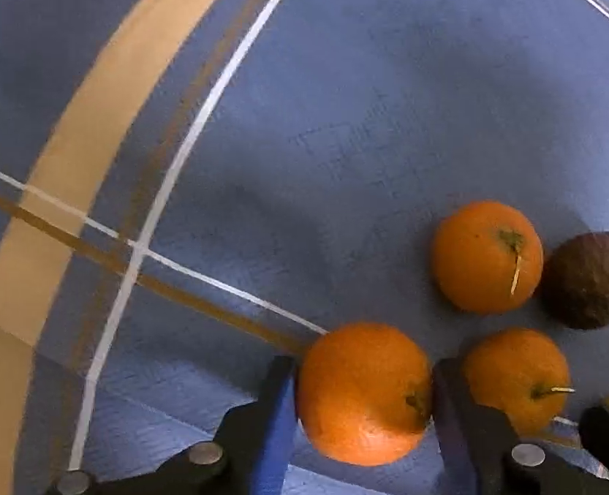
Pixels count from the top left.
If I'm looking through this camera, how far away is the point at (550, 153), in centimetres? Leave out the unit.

16.2

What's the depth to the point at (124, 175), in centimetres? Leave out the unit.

13.1

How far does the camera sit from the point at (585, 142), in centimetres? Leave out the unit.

16.8

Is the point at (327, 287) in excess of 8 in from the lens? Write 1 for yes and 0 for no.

0

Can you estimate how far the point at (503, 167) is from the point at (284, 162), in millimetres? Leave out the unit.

83

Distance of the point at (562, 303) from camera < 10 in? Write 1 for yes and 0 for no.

1

